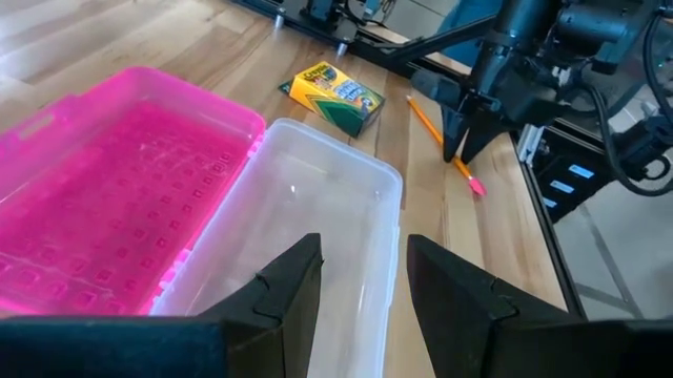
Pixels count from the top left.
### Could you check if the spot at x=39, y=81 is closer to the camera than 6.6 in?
no

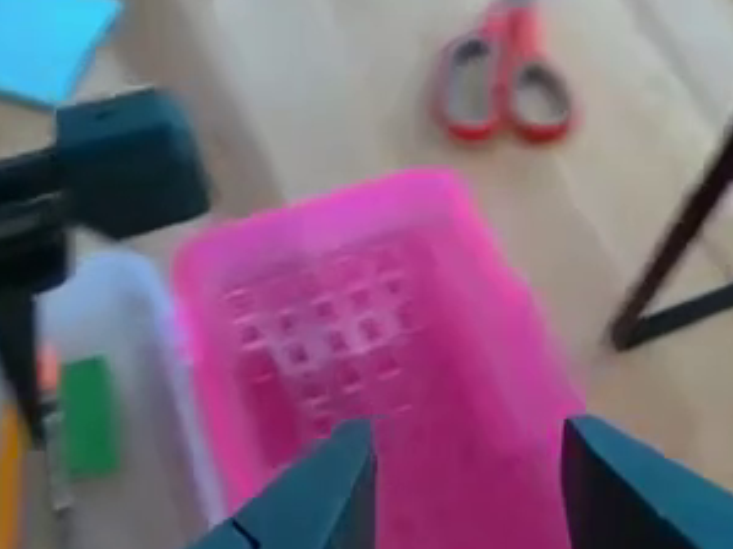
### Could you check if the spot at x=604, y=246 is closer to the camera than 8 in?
no

